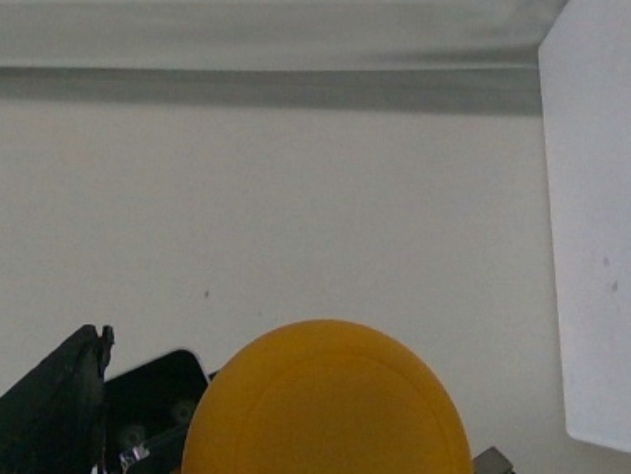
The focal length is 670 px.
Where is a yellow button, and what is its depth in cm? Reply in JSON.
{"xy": [326, 456], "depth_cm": 8.0}
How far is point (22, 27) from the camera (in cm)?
76.6
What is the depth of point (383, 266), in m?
0.81
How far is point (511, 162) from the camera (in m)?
0.84
